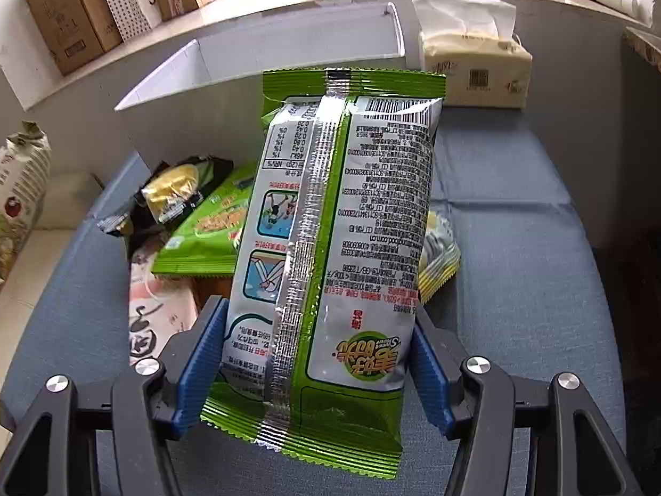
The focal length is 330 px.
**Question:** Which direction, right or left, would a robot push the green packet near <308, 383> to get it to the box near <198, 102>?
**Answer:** Left.

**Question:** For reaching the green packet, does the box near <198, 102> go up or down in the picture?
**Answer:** Down.

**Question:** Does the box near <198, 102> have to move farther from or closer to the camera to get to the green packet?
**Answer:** Closer.

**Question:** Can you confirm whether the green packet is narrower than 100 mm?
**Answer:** Yes.

